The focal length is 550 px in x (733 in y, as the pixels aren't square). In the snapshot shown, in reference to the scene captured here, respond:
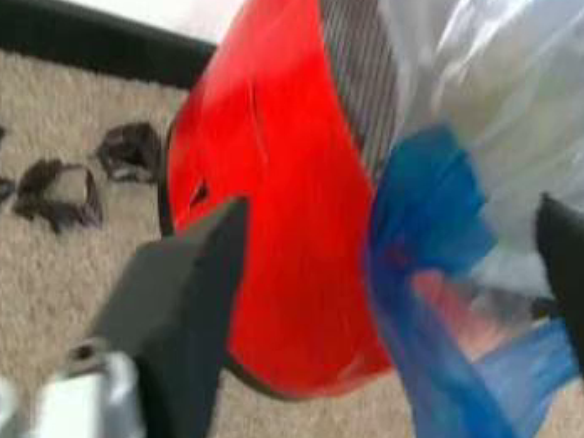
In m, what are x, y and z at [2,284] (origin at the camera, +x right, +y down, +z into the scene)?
(-0.204, 0.035, 0.407)

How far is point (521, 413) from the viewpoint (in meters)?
0.16

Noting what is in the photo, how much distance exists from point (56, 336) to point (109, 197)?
106mm

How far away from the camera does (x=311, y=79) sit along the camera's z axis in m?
0.21

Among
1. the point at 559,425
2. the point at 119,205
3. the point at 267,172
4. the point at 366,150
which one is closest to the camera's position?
the point at 366,150

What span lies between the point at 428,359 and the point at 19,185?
1.227 ft

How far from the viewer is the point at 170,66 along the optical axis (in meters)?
0.55

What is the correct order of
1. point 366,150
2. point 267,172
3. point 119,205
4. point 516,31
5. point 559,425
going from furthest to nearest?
point 559,425 → point 119,205 → point 267,172 → point 366,150 → point 516,31

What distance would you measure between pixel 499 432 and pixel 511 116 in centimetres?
7.3

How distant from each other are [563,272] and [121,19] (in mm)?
464

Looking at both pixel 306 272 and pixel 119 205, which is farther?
pixel 119 205

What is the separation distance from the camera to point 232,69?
0.27 metres

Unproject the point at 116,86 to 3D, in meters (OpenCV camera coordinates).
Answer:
(-0.163, -0.093, 0.533)

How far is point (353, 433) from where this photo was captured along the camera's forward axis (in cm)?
50.4

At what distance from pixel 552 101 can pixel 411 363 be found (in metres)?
0.07

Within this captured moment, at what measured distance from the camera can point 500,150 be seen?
166mm

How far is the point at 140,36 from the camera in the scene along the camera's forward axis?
1.700ft

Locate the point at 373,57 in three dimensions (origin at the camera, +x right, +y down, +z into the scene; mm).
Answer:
(29, -42, 188)

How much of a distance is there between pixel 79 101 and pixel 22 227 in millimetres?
113

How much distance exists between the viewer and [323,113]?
209 mm

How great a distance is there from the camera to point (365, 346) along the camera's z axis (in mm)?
248

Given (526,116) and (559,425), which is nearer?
(526,116)

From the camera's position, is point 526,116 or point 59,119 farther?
point 59,119
